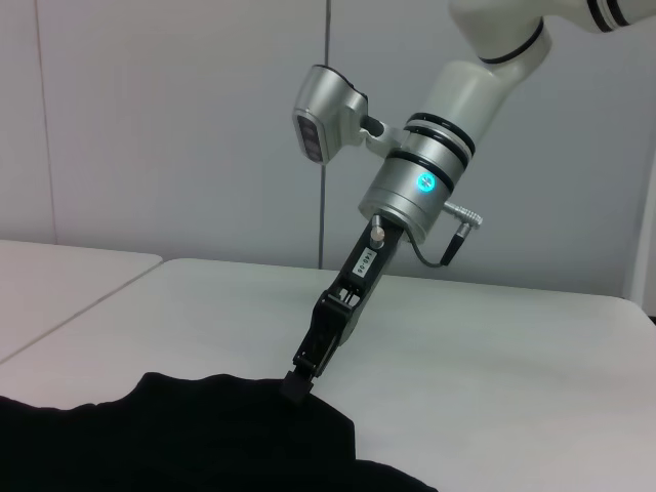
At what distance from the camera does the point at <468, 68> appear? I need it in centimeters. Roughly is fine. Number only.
47
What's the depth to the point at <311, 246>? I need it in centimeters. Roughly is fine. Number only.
83
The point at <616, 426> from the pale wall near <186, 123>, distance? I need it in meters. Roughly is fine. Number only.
0.60
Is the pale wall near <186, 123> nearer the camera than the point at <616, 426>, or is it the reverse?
point at <616, 426>
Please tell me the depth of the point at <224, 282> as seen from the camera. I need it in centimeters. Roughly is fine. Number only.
75
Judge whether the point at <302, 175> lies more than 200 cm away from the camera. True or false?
false
